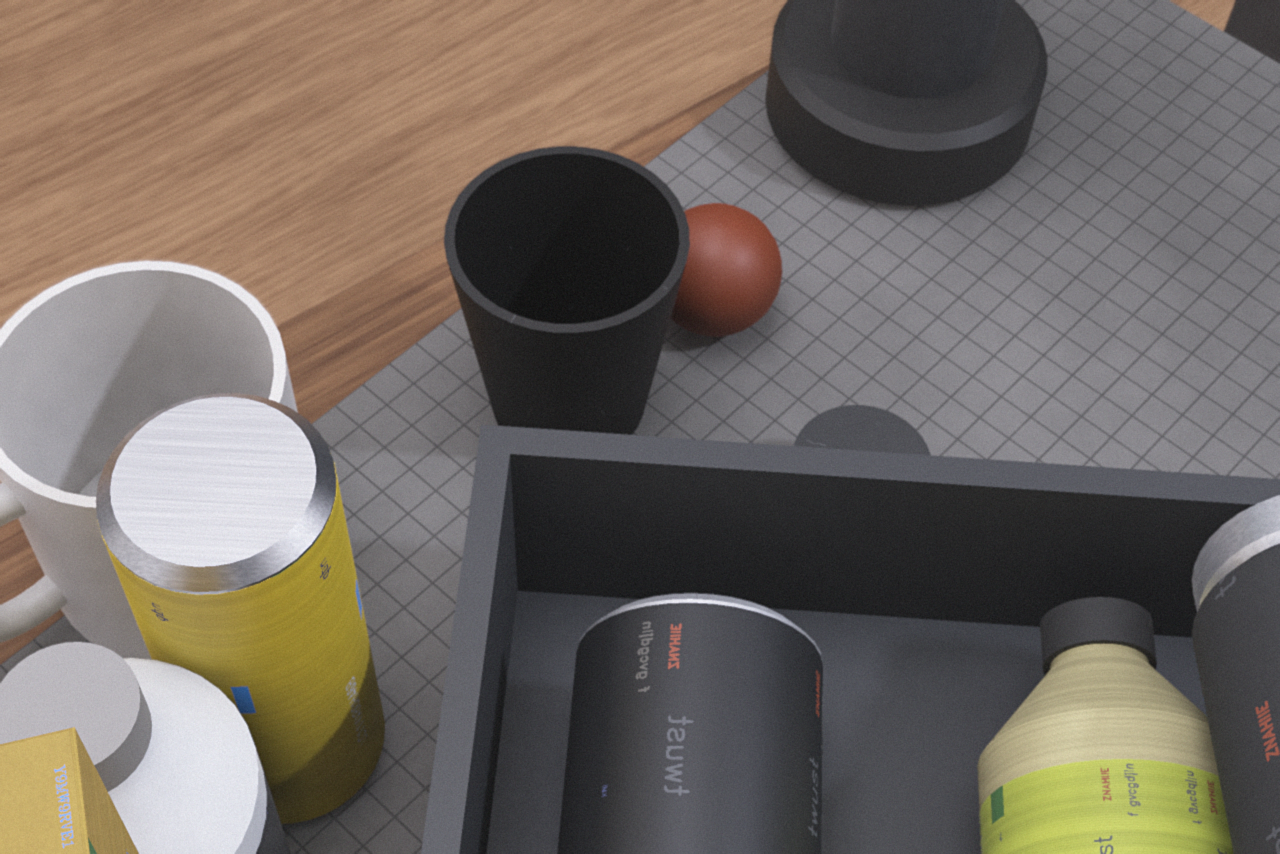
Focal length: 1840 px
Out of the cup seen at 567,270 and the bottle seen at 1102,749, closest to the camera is the bottle.
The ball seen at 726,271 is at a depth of 22.5 inches.
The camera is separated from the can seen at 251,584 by 15.7 inches.
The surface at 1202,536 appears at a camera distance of 19.5 inches.
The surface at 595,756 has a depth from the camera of 17.9 inches.
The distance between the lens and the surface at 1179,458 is 22.9 inches.
